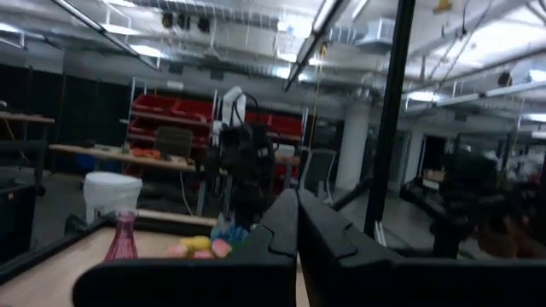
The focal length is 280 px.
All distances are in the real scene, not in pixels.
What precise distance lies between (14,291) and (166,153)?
3.12m

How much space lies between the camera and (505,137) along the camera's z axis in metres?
4.70

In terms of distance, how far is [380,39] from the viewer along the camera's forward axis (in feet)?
11.94

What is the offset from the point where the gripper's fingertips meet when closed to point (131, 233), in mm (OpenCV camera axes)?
(-233, 101, 318)

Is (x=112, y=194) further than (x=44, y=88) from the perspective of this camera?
No

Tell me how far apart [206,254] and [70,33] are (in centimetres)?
519.7

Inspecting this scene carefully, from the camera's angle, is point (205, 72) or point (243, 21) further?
point (205, 72)

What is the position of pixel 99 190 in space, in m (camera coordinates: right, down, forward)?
(-1.444, 0.284, 2.258)

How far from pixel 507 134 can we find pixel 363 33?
3228 millimetres

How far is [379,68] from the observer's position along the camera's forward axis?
4.59 metres

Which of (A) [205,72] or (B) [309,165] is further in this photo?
(A) [205,72]

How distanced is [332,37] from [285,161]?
1.93m

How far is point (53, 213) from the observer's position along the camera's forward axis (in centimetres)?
289.8

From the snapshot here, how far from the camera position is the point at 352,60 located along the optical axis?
4.51 meters

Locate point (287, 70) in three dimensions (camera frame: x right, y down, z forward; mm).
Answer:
(230, -1499, 4828)

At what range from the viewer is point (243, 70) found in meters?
4.89

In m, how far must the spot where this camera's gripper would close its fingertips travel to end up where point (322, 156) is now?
3.29

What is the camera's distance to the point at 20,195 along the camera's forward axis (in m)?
2.02

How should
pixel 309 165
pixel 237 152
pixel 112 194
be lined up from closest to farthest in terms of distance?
pixel 237 152, pixel 112 194, pixel 309 165

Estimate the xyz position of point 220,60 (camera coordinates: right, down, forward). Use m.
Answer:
(-0.918, -1.612, 4.672)

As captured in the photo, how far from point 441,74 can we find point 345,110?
5.231 ft

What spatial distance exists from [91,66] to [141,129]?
69.32 inches

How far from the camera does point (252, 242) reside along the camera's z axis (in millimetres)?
65

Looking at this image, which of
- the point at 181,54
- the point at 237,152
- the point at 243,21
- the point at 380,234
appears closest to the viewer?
the point at 237,152

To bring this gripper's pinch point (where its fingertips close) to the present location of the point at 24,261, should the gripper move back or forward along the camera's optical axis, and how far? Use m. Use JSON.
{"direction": "forward", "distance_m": 0.376}

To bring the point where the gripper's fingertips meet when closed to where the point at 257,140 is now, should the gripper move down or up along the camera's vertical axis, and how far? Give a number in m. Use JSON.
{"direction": "up", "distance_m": 0.055}

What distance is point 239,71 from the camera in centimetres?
488.5
